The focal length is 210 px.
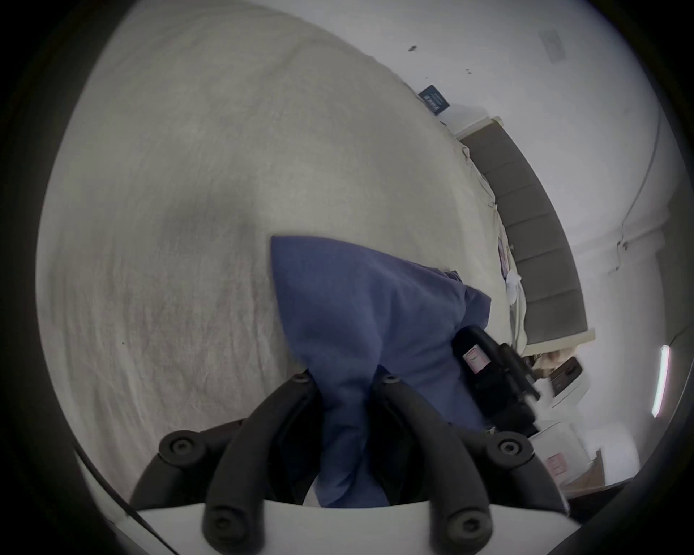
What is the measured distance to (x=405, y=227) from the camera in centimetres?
19.9

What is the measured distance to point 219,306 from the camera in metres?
0.080

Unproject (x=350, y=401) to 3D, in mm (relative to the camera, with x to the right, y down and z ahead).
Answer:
(1, 59, 86)

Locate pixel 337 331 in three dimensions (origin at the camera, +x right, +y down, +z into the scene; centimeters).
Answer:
(-0.5, 2.7, 10.0)

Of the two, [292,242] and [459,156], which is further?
[459,156]

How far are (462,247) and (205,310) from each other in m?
0.354

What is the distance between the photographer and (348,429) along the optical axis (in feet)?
0.270

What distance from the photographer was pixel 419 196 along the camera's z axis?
0.800 ft

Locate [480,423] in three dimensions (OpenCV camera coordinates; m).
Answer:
(0.116, 0.128, 0.125)

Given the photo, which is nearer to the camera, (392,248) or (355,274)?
(355,274)

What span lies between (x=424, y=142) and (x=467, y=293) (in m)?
0.351

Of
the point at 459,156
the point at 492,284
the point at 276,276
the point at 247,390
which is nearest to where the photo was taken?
the point at 247,390

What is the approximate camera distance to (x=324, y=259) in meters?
0.110

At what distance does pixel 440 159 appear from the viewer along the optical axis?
1.292 ft

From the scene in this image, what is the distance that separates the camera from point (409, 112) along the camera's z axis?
384mm

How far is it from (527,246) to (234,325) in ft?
3.049

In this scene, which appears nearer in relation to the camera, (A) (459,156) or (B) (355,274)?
(B) (355,274)

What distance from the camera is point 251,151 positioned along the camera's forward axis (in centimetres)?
10.5

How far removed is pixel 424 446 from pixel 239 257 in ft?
0.355

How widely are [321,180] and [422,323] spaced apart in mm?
129

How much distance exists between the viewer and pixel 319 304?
10.1 cm

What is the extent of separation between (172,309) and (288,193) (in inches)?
3.62

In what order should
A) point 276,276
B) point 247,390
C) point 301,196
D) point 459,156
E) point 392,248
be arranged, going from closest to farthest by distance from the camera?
1. point 247,390
2. point 276,276
3. point 301,196
4. point 392,248
5. point 459,156
